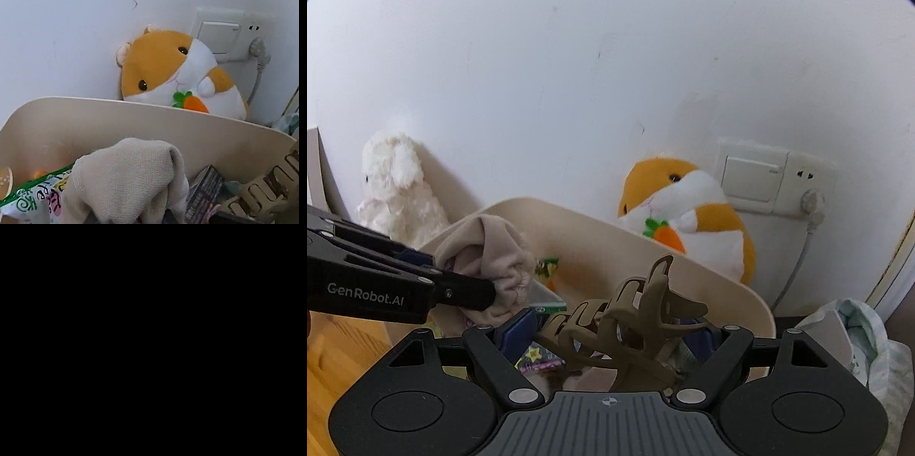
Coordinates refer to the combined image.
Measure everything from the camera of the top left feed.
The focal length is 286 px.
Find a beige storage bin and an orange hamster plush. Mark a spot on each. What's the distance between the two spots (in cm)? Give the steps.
Beige storage bin: pixel (133, 107), depth ~ 26.7 cm
Orange hamster plush: pixel (179, 73), depth ~ 29.0 cm
Offset in the image plane ~ 6.3 cm
Depth offset = 29.0 - 26.7 = 2.3 cm
Distance = sqrt(offset in the image plane**2 + depth offset**2) = sqrt(6.3**2 + 2.3**2) = 6.7 cm
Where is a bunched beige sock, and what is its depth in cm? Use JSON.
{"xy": [125, 180], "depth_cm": 12.6}
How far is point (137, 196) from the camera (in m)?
0.124
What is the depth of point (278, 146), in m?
0.281
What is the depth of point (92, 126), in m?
0.281
